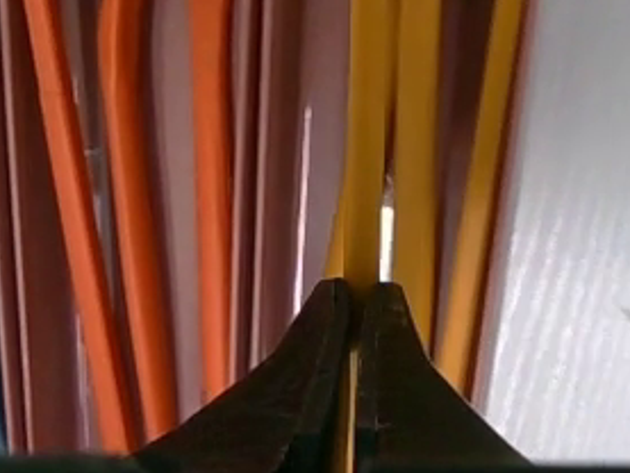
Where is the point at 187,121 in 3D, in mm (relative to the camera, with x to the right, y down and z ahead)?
(-26, -23, 184)

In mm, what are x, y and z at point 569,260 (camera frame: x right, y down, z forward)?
(53, 5, 182)

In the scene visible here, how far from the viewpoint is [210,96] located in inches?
6.84

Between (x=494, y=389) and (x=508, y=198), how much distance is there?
4.7cm

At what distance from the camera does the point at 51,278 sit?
0.195m

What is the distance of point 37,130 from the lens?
0.179m

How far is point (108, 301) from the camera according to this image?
0.195 m

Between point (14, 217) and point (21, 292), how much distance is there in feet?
0.056

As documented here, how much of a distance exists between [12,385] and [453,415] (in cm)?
13.7

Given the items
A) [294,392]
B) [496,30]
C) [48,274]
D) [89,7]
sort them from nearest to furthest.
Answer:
[294,392] → [496,30] → [89,7] → [48,274]

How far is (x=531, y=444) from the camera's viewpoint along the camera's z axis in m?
0.203

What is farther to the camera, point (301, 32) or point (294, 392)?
point (301, 32)

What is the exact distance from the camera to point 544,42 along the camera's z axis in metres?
0.165

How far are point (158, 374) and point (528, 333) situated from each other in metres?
0.081

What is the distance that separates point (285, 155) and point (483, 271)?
45mm

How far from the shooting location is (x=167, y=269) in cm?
19.9

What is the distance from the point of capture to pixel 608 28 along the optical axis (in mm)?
161

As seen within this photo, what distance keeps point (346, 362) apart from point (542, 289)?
0.089 meters

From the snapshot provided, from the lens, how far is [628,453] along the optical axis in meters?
0.199

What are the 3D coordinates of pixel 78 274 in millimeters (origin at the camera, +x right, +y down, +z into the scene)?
(-48, 7, 189)

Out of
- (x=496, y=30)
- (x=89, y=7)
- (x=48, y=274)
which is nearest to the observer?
(x=496, y=30)

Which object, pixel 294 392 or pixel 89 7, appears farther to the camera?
pixel 89 7

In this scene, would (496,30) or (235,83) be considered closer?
(496,30)
